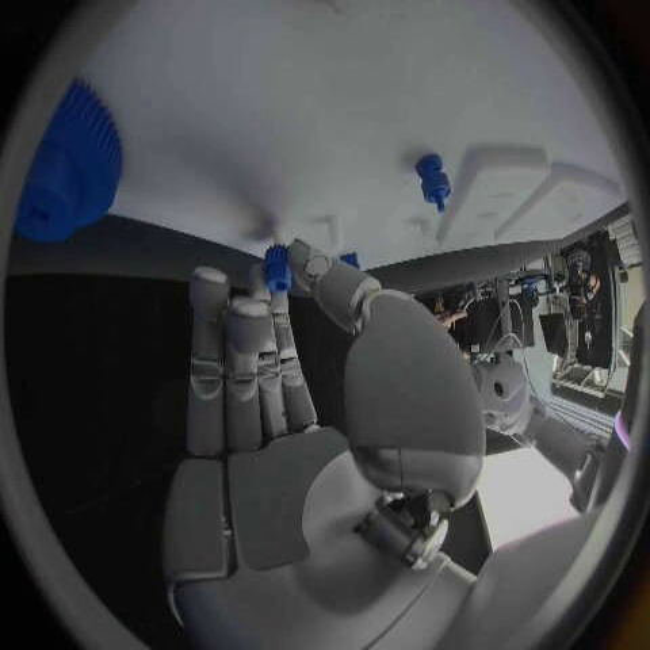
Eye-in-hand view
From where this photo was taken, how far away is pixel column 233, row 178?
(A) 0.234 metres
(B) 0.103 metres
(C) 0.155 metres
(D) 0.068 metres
D

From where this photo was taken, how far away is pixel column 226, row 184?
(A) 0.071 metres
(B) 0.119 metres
A

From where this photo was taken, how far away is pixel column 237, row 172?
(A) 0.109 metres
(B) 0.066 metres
B

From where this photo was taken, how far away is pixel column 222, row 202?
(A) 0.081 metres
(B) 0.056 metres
A

